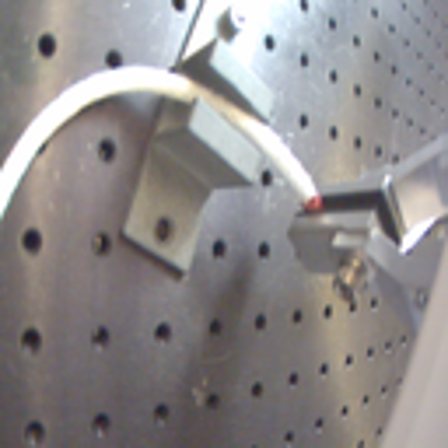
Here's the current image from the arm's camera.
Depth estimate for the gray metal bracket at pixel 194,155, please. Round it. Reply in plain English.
From where the picture was taken, the gray metal bracket at pixel 194,155 is about 13 cm away.

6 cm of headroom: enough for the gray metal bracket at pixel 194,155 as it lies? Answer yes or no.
yes

